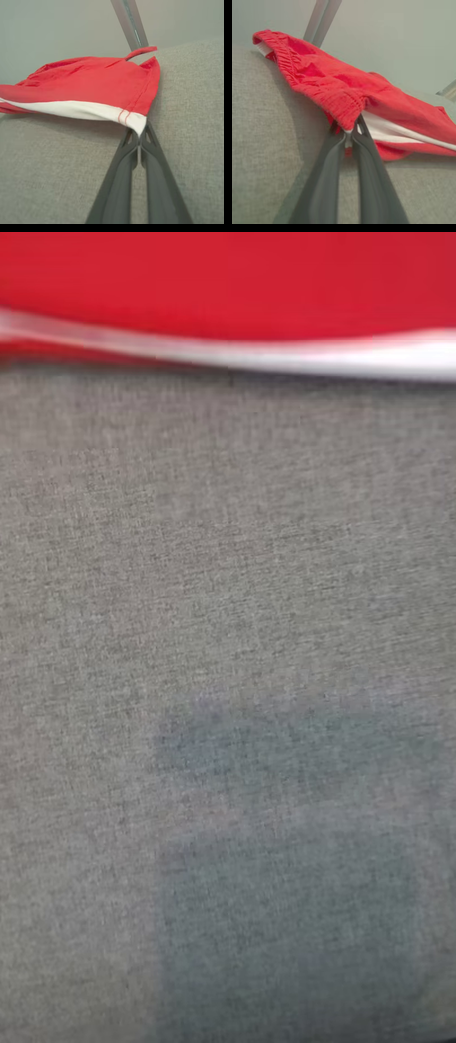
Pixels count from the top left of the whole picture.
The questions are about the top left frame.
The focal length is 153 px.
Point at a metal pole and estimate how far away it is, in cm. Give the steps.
Location: (129, 23)
Endpoints: (120, 25), (140, 19)
Size in the image = √((140 - 120)² + (25 - 19)²) = 21 px
Actual size ≈ 6.6 cm
Distance = focal length × actual size / size in the image = 153 × 6.6 / 21 = 48.1 cm
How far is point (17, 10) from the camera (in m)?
0.502
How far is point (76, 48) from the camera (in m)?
0.563
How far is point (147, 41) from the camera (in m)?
0.500
